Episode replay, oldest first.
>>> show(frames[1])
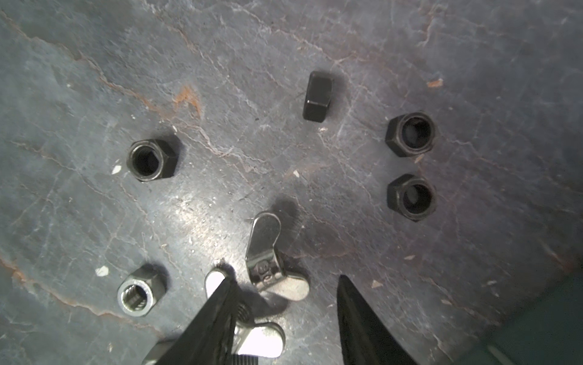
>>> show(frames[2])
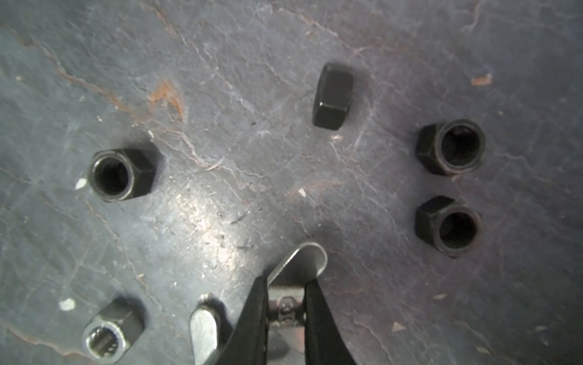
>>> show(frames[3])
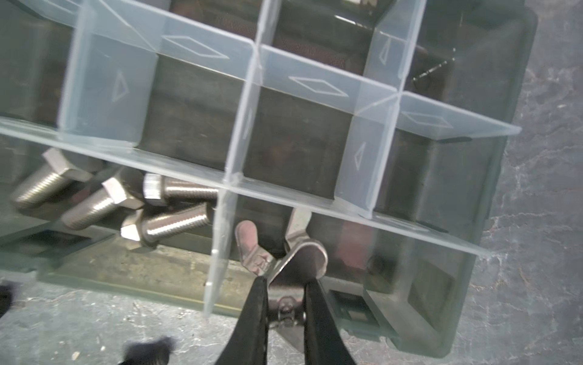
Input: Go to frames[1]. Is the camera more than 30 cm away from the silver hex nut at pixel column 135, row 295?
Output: No
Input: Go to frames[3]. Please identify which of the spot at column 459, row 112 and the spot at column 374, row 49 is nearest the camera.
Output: Should be the spot at column 459, row 112.
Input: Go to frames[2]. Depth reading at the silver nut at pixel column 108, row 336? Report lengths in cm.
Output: About 9.6 cm from the camera.
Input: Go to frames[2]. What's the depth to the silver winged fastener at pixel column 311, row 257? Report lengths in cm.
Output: Depth: 8.6 cm.
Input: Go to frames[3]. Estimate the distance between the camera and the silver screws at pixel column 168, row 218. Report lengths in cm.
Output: About 13.0 cm.
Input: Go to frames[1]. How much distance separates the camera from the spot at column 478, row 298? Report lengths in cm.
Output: Somewhere near 11.9 cm.
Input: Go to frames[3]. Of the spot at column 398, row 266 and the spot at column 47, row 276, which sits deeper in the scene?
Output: the spot at column 398, row 266
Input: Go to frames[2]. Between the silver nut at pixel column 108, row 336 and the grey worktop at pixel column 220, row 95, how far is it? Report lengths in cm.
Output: The distance is about 11.8 cm.
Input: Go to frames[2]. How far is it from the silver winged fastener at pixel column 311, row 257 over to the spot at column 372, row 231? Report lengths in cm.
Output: My estimate is 3.2 cm.
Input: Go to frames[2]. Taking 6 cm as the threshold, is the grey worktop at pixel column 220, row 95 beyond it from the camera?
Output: Yes
